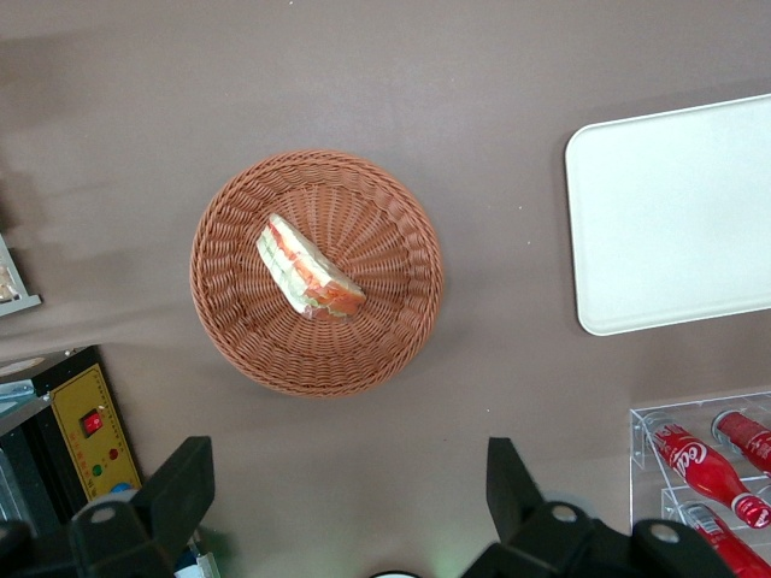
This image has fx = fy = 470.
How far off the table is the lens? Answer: 587 mm
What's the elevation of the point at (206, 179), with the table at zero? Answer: 0 mm
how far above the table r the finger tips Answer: 440 mm
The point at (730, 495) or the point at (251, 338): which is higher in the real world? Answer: The point at (730, 495)
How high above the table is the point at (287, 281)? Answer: 103 mm
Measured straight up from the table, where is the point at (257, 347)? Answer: 30 mm
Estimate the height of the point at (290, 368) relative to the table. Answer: 36 mm
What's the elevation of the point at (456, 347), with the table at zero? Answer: 0 mm
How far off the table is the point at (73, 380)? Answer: 68 mm
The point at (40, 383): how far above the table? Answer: 113 mm
